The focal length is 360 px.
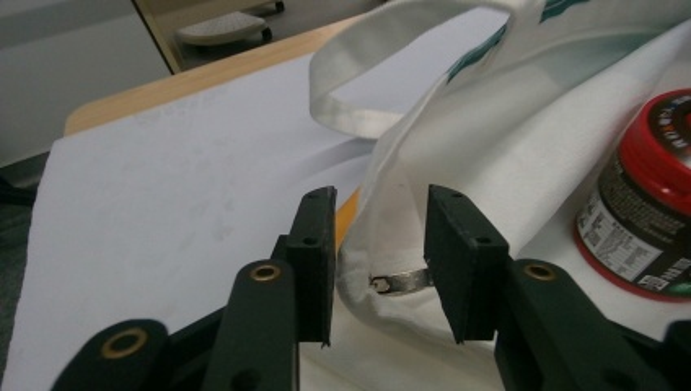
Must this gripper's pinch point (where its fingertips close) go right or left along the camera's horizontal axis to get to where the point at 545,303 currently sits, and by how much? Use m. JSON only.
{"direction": "right", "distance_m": 0.025}

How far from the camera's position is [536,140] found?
0.531ft

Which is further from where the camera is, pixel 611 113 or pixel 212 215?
pixel 212 215

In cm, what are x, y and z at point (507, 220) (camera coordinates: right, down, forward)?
(6.6, 1.0, 14.4)

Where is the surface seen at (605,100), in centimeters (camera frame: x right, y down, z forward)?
(11.8, -4.3, 15.9)

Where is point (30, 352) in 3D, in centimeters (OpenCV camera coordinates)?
(-16.6, 8.2, 18.4)

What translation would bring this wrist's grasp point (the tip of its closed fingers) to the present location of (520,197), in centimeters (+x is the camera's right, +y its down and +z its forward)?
(6.4, -0.6, 3.6)

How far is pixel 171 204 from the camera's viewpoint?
243 millimetres

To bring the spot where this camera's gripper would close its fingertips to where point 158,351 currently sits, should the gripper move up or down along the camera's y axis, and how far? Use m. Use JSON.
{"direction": "down", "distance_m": 0.017}

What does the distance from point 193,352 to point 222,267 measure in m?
0.148

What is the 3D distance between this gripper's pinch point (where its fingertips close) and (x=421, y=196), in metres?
0.059

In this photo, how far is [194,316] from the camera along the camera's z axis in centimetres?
18.7

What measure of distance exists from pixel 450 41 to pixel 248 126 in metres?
0.212

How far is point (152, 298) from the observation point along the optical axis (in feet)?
0.647

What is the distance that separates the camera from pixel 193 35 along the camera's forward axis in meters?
1.640

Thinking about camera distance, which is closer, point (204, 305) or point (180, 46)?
point (204, 305)

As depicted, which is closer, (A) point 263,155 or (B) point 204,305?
(B) point 204,305

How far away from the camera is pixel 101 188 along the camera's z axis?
0.263m

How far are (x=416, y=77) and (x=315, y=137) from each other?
0.111m

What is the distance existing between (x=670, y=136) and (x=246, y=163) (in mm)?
234

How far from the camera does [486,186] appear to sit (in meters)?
0.159

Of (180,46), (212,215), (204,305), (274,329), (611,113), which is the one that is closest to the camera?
(274,329)

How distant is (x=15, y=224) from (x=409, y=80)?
1377 mm

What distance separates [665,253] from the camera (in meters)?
0.142

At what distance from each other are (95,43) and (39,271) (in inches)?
45.90

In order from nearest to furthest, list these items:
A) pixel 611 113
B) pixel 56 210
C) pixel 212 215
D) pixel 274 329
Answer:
pixel 274 329, pixel 611 113, pixel 212 215, pixel 56 210

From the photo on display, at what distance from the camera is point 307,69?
342 mm
